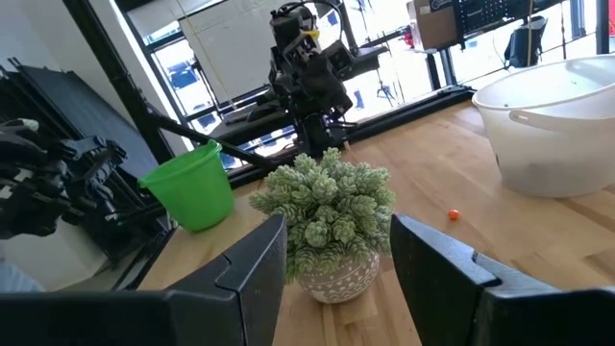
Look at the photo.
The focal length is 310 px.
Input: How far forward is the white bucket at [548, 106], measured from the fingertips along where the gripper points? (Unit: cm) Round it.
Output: Looks like 20 centimetres.
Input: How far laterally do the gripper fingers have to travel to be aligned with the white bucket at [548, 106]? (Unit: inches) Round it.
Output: 8 inches right or so.
